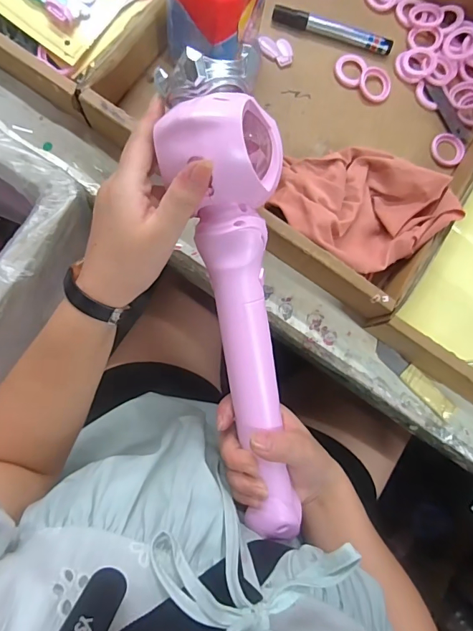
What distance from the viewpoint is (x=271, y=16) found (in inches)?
17.87

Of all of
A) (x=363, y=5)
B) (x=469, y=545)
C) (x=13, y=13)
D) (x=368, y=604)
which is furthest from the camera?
(x=469, y=545)

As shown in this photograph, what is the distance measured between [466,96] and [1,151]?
0.493 metres

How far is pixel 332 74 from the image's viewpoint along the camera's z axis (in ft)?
1.478

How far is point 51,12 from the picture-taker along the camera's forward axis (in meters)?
0.375

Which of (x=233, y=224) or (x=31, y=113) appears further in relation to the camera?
(x=31, y=113)

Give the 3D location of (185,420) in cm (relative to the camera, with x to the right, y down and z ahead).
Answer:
(-4.9, 9.9, 38.9)

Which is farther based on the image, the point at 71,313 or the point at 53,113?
the point at 53,113

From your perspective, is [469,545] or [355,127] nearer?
[355,127]

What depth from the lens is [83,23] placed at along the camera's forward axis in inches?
15.43

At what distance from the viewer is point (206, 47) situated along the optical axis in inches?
14.65

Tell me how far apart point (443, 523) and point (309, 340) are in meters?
0.680

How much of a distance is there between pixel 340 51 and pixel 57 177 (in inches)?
13.08

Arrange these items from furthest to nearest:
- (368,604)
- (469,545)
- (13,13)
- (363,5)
(469,545) > (363,5) > (13,13) > (368,604)

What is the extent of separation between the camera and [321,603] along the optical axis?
253mm

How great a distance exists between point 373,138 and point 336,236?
13.6 cm

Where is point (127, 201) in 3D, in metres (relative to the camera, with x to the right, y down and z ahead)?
(-0.070, -0.073, 0.262)

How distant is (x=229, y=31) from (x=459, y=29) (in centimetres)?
28.0

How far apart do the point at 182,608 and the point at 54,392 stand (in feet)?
0.553

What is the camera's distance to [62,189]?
14.92 inches

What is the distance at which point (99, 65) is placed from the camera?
1.223 feet

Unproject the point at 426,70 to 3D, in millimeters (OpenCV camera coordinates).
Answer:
(209, -269, 452)

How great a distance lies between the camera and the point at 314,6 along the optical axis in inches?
18.47
